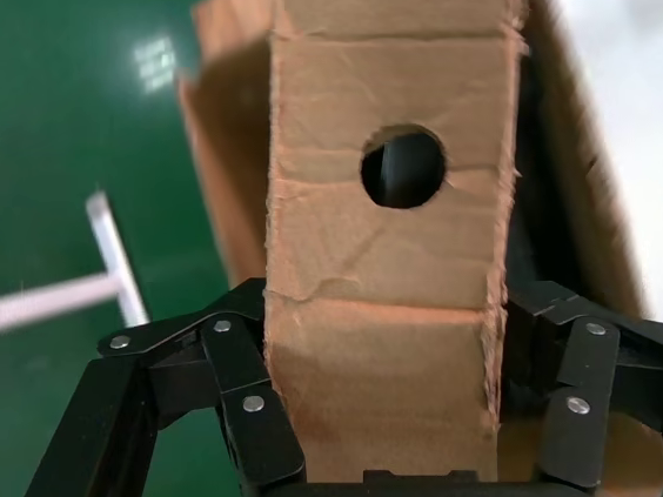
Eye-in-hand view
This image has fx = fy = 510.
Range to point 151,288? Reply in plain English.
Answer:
Around 1.3 m.
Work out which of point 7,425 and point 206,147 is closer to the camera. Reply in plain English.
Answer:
Point 206,147, I think.
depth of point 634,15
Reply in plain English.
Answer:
Somewhere near 0.5 m.
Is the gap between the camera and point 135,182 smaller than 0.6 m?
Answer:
no
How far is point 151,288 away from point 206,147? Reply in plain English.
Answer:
I get 1.0 m.
